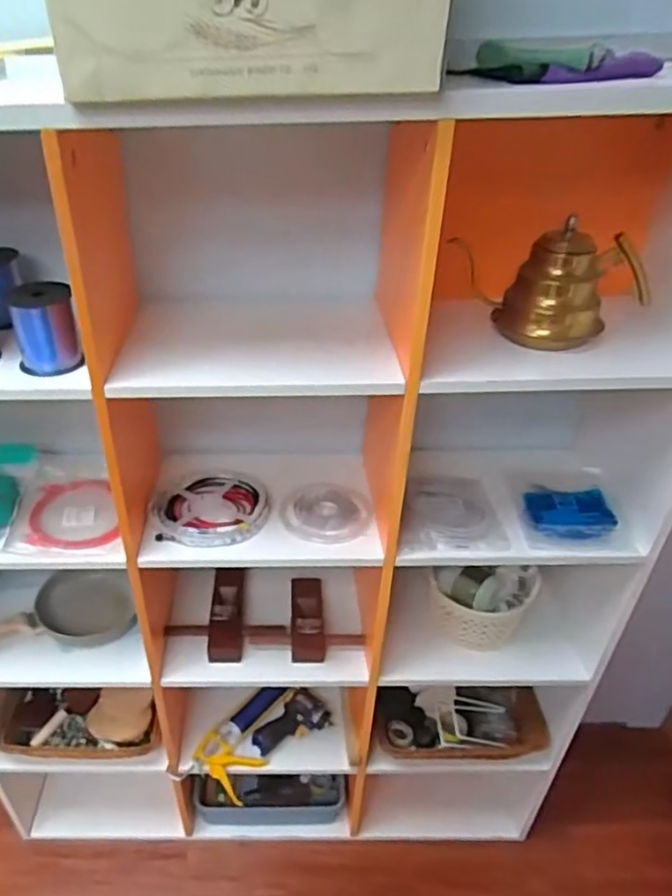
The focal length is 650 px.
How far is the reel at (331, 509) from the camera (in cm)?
109.6
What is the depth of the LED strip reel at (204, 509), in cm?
110.1
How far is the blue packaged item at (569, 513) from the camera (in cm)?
105.1
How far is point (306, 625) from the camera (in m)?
1.229
